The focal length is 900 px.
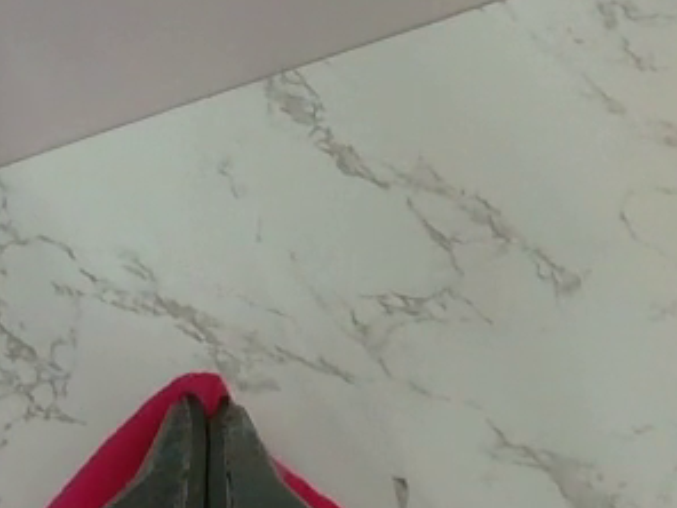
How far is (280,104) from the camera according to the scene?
377 mm

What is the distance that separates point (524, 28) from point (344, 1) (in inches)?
3.67

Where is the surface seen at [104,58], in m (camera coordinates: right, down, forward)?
(-0.085, -0.071, 0.320)

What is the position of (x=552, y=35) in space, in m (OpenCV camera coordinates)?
(0.092, -0.095, 0.409)

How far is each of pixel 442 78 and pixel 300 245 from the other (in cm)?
10.0

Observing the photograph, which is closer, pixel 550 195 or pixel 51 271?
pixel 51 271

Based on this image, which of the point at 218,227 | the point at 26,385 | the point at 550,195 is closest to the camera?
the point at 26,385

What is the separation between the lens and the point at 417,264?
35.8 centimetres

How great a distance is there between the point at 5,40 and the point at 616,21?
0.874 feet

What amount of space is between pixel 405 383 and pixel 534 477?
0.06 meters

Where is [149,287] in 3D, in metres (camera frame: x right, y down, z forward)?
(-0.073, 0.013, 0.338)

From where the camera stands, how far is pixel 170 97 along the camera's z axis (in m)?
0.36

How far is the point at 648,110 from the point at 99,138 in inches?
9.12

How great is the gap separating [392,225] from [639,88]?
12.9 centimetres

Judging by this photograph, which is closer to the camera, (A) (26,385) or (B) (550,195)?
(A) (26,385)

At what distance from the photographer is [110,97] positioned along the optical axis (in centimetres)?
34.1

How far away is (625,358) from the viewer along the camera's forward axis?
356 mm

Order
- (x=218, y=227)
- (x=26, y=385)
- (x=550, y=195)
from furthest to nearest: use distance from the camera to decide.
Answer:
1. (x=550, y=195)
2. (x=218, y=227)
3. (x=26, y=385)

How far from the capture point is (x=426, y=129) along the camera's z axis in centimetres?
38.3

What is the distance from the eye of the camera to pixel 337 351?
340 mm

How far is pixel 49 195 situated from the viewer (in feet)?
1.14

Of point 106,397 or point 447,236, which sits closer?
point 106,397

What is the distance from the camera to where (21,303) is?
0.33 meters
